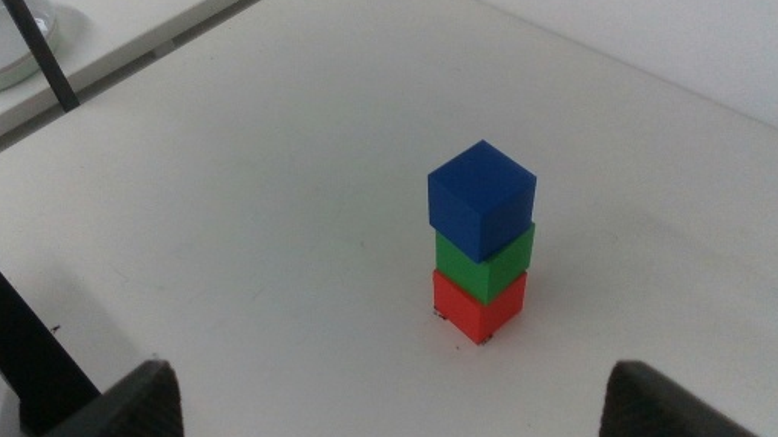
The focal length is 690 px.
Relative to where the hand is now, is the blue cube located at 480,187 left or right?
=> right
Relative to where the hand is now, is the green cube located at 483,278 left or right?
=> right
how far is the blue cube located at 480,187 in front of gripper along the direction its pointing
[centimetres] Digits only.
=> 31.2
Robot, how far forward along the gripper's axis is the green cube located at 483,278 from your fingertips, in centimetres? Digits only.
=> 32.7
